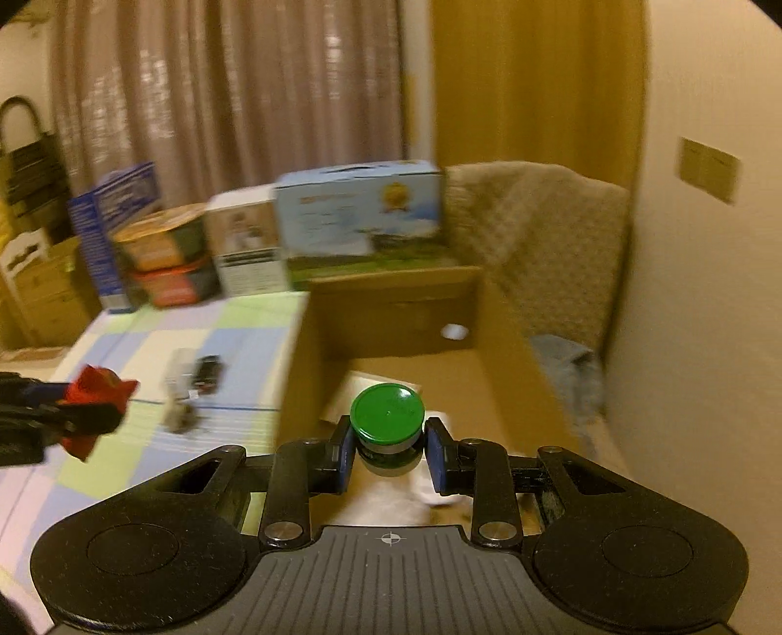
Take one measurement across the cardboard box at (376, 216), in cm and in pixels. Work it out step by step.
Actual size ≈ 27.2 cm
Opposite edges: (280, 228), (440, 209)
Size in the image = √((440 − 280)² + (228 − 209)²) = 161 px
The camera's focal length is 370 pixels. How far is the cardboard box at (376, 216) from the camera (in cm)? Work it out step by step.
Distance from the camera = focal length × actual size / size in the image = 370 × 27.2 / 161 = 62.5 cm
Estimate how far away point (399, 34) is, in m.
1.05
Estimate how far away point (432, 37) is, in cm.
51.8
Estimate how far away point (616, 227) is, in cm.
67.4
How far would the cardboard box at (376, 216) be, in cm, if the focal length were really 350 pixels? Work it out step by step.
Distance from the camera = focal length × actual size / size in the image = 350 × 27.2 / 161 = 59.1 cm
